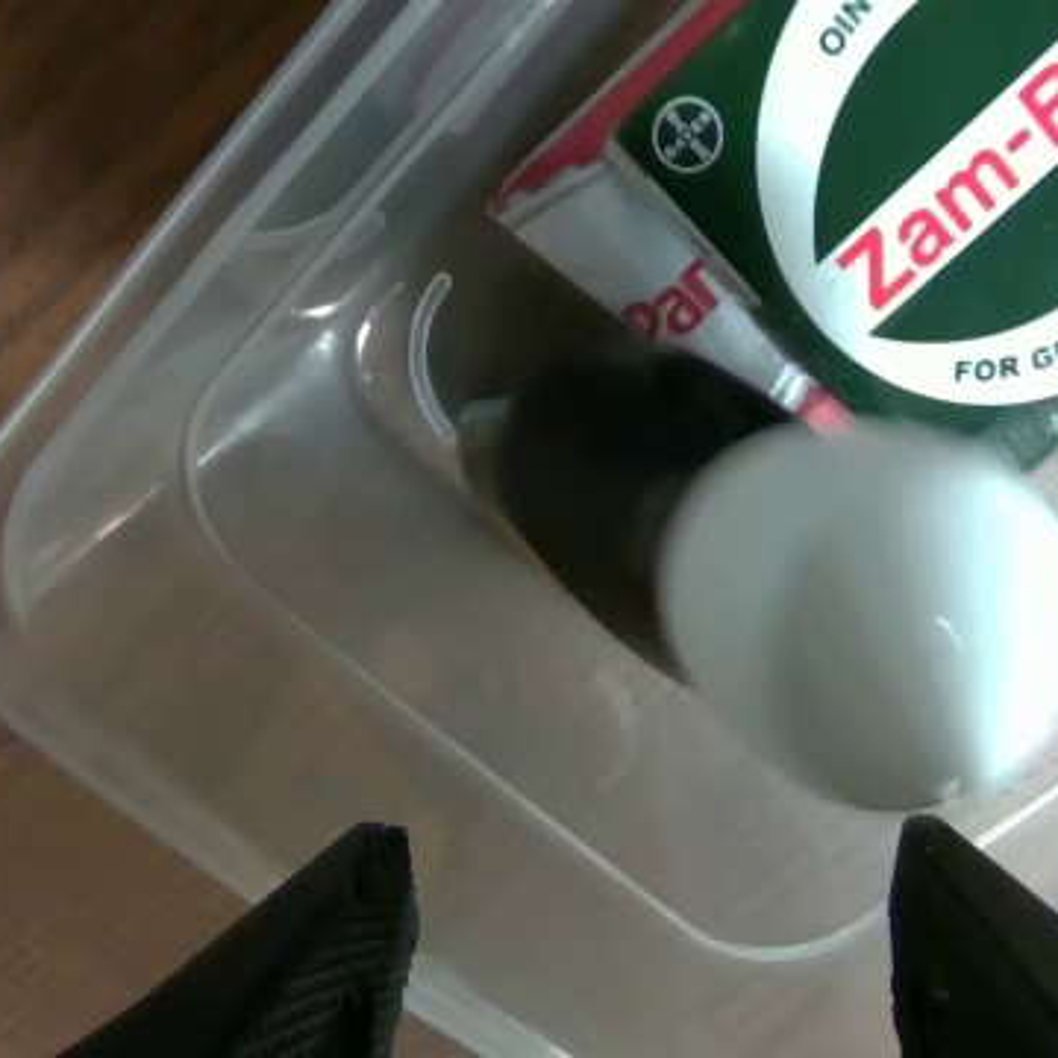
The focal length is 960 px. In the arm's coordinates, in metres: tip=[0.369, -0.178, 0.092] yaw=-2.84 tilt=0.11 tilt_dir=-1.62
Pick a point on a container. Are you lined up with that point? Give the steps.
Container: pixel (251, 621)
Going straight down, the gripper lands at: (603, 527)
Error right in the picture ~ -0.071 m
Error up in the picture ~ -0.021 m
Picture right, in the arm's axes = (cos(yaw), sin(yaw)) = (cos(-2.84), sin(-2.84)) = (-0.955, -0.297)
Picture up, in the arm's axes = (-sin(yaw), cos(yaw)) = (0.297, -0.955)
Move = error right * picture right + error up * picture up = -0.071 * (-0.955, -0.297) + (-0.021) * (0.297, -0.955) = (0.062, 0.041) m
Target = tip + move = (0.369, -0.178) + (0.062, 0.041) = (0.431, -0.137) m
Distance to move = sqrt(0.062**2 + 0.041**2) = 0.074 m
Lined up (within 0.02 m)? 0.074 >= 0.02, so no
